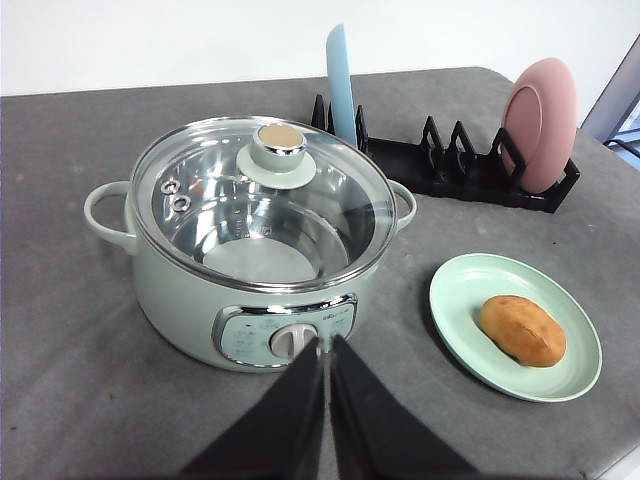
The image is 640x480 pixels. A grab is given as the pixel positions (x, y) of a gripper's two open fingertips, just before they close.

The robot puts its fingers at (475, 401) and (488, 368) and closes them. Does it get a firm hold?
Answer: Yes

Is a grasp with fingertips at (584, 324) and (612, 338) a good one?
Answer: No

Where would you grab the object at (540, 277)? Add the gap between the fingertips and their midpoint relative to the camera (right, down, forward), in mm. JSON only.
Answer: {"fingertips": [[569, 372], [600, 391]], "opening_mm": 36, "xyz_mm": [280, 158, 506]}

